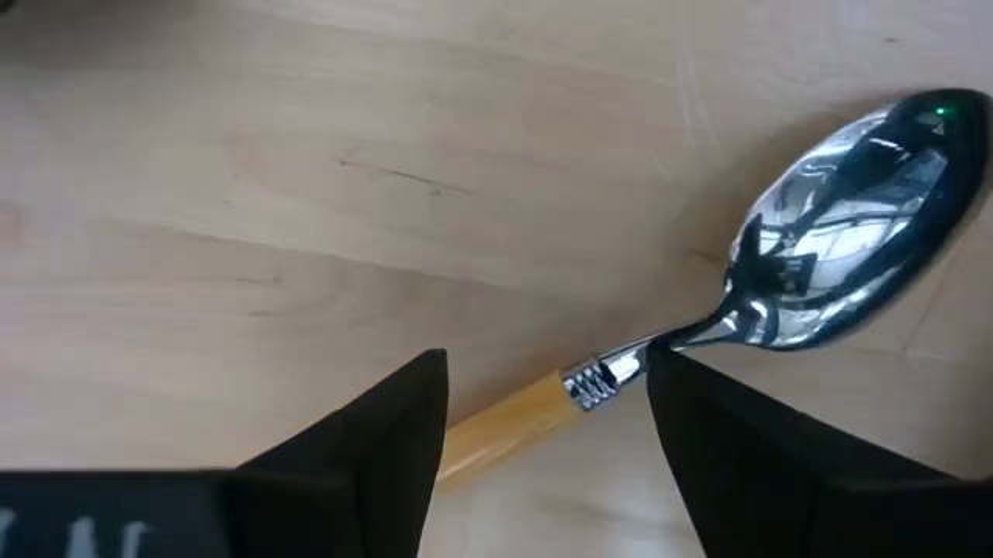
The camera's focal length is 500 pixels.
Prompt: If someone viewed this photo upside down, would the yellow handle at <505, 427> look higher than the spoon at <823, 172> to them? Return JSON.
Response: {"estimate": "yes"}

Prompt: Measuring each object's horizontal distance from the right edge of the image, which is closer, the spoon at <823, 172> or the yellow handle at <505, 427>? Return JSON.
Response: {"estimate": "the spoon"}

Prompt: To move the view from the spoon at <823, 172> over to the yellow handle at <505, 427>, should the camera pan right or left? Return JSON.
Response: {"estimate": "left"}

